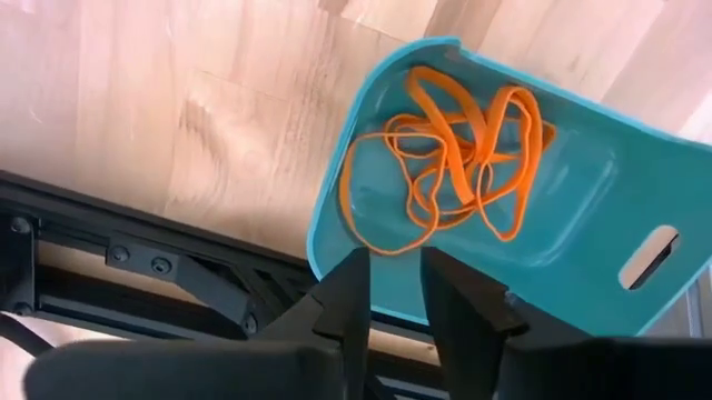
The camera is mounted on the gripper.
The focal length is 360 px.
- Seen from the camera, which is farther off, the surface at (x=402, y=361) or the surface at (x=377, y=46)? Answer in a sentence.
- Of the surface at (x=402, y=361) and the surface at (x=377, y=46), the one farther from the camera is the surface at (x=402, y=361).
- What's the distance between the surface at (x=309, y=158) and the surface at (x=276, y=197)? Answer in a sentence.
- The actual distance between the surface at (x=309, y=158) and the surface at (x=276, y=197) is close to 2.9cm.
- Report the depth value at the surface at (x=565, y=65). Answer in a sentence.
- Judging by eye, the surface at (x=565, y=65) is 16.5cm from the camera.
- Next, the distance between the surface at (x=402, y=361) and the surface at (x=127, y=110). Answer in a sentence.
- The Euclidean distance from the surface at (x=402, y=361) to the surface at (x=127, y=110) measures 21.6cm.
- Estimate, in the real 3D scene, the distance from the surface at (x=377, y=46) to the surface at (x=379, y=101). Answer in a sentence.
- Going straight from the surface at (x=377, y=46) to the surface at (x=379, y=101) covers 2.4cm.
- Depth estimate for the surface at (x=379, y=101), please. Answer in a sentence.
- The range from the camera to the surface at (x=379, y=101) is 16.8cm.
